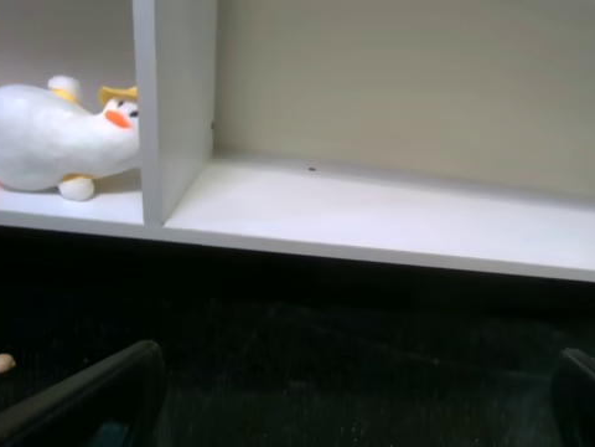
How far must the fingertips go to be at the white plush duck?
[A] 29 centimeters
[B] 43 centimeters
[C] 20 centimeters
A
